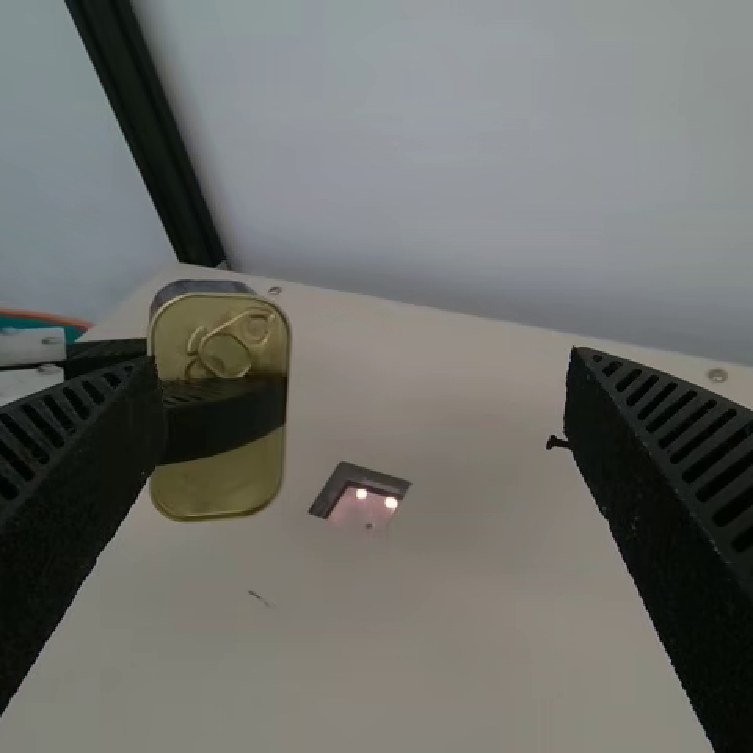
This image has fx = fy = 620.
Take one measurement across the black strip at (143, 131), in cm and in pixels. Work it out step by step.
True size ~ 5.5 cm
Opposite edges: (127, 139), (173, 119)
Size in pixels = sqrt((173 - 127)**2 + (139 - 119)**2) = 50 px
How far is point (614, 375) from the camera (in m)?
0.107
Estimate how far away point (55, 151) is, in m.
0.810
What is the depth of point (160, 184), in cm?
70.5
